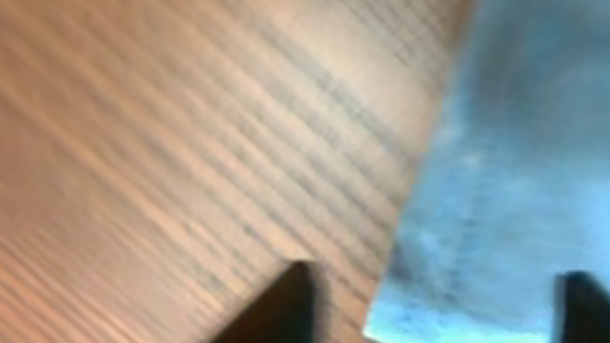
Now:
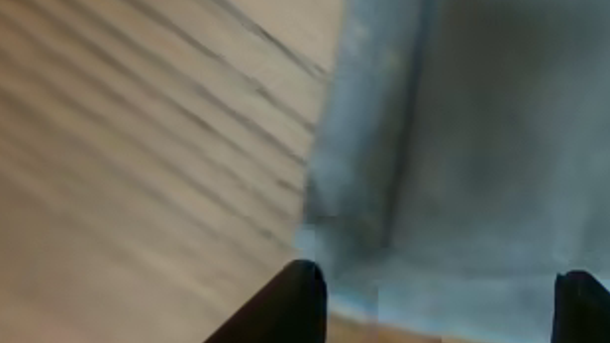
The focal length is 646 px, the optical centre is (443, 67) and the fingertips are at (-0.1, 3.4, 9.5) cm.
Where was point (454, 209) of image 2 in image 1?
[508, 278]
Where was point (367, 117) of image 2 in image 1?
[447, 199]
